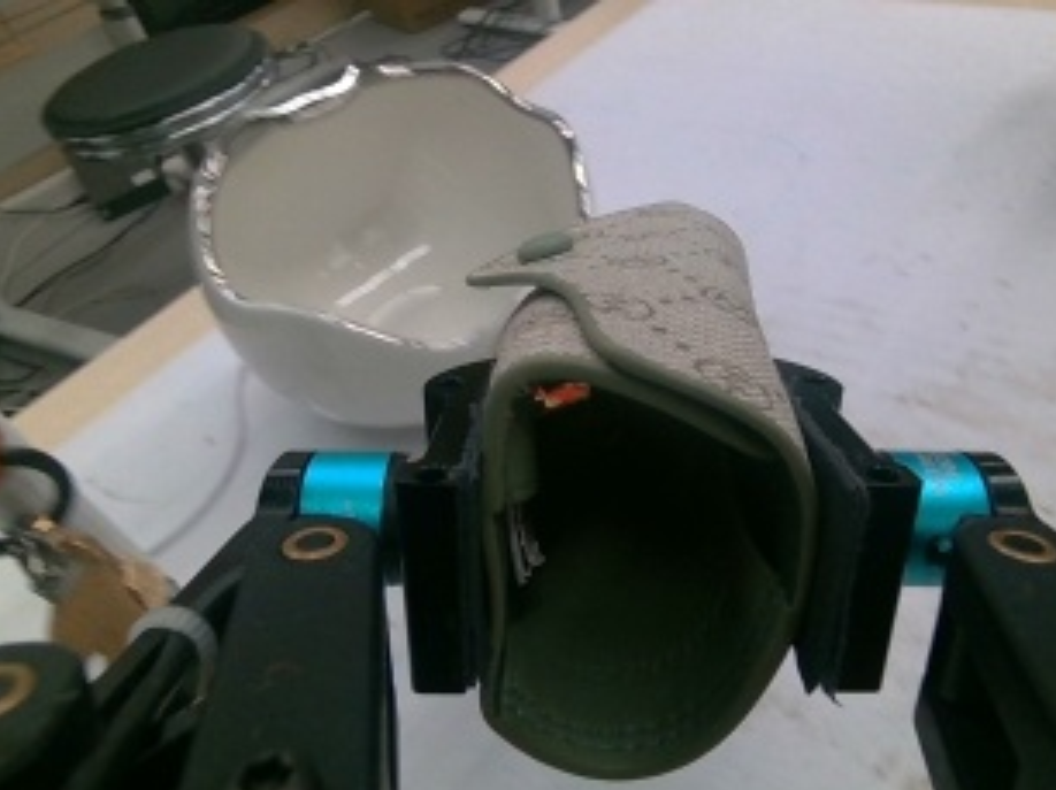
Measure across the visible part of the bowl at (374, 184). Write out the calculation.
Actual size ≈ 13.6 cm
Edge pixels: (262, 381), (473, 69)
Size in pixels = √((473 - 262)² + (381 - 69)²) = 377 px
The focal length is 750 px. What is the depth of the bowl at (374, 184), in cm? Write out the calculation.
Depth = focal length · actual size / size in pixels = 750 · 13.6 / 377 = 27.1 cm
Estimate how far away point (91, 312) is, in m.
1.589
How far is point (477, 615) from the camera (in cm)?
8.7
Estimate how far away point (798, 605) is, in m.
0.089
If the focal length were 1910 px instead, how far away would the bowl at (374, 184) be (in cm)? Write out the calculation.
Depth = focal length · actual size / size in pixels = 1910 · 13.6 / 377 = 68.9 cm
